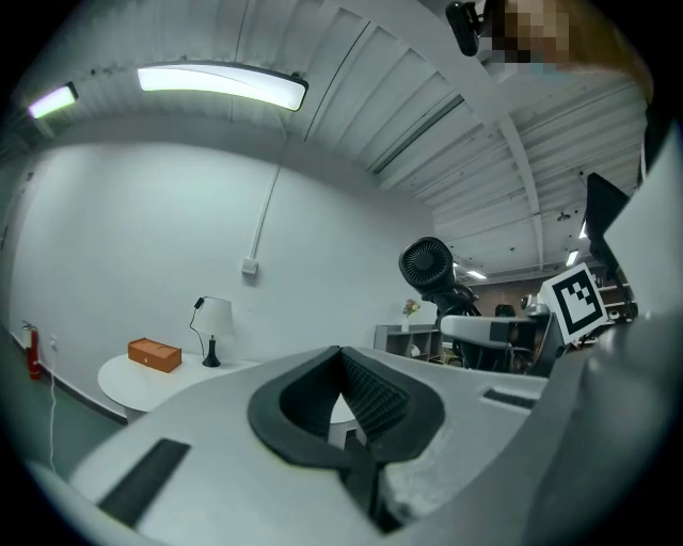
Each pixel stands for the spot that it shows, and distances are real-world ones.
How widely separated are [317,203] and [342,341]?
109.7 centimetres

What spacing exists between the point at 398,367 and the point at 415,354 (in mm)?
1547

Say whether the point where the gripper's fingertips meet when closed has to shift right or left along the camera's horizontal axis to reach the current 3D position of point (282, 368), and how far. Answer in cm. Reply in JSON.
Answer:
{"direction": "left", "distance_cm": 4.0}

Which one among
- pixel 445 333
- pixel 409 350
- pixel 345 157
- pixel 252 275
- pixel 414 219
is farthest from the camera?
pixel 414 219

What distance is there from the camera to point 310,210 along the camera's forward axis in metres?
1.178

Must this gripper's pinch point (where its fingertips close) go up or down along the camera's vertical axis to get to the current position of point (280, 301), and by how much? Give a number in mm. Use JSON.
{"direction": "down", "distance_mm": 135}

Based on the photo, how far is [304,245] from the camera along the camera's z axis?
1.122 metres

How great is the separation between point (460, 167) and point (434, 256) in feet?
6.377

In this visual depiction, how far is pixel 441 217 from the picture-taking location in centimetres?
223.8

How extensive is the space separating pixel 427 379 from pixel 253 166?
4.772 feet

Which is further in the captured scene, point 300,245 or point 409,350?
point 409,350

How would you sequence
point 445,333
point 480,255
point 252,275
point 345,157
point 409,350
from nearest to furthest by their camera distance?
point 445,333
point 252,275
point 409,350
point 345,157
point 480,255

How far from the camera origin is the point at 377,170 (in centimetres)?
155.9

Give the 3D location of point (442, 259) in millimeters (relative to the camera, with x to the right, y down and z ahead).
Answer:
(129, -16, 187)

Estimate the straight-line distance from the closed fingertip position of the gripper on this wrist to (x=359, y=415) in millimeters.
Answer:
47

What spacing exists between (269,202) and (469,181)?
2.134 meters

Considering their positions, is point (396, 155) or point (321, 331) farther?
point (396, 155)

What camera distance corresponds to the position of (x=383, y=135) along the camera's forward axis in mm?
1154

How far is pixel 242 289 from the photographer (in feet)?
2.940

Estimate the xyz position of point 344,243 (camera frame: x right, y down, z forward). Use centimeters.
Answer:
(1.8, -23.1, 127.9)

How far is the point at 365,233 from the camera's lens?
4.588 ft

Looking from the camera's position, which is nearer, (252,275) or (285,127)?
(252,275)

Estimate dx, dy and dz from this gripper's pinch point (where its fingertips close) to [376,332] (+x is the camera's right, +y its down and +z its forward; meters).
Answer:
(0.279, 0.451, 1.176)

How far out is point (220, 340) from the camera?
30.92 inches

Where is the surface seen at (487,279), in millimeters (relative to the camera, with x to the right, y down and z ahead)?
(4790, 255, 4250)

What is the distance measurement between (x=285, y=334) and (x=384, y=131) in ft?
5.881

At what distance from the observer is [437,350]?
1512mm
